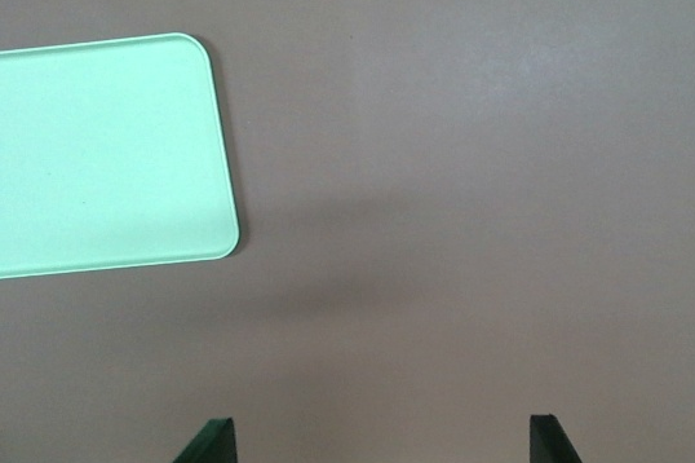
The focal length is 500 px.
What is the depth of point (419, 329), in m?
0.643
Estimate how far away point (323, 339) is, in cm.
64.9
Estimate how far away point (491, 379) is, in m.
0.657
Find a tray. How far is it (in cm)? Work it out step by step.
Position in the image: (116, 173)
Opposite edges: (98, 42), (120, 267)
Apparent span = sqrt((120 - 98)**2 + (267 - 42)**2) = 226 px
True span ~ 26.9 cm
Distance from the camera = focal length * true span / apparent span = 500 * 26.9 / 226 = 59.5 cm
